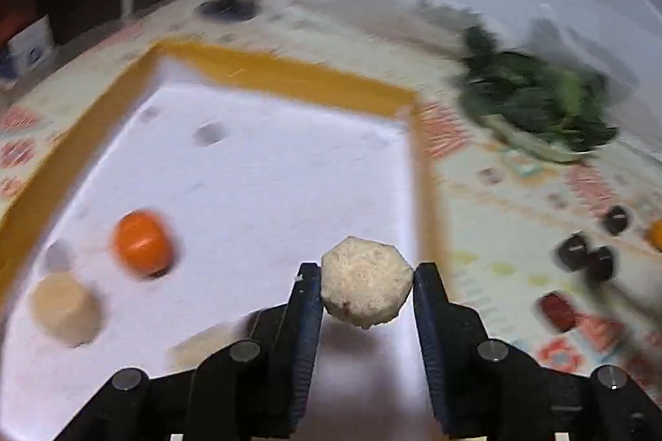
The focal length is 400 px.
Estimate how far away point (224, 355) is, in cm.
7.5
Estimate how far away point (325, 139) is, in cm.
31.3
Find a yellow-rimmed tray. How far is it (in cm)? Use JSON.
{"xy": [198, 84], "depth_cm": 31.8}
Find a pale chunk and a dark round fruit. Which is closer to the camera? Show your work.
Pale chunk: at (366, 280), depth ≈ 11.5 cm
Dark round fruit: at (571, 253), depth ≈ 26.8 cm
Depths: 11.5 < 26.8
Closer to the camera: pale chunk
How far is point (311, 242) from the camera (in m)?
0.24
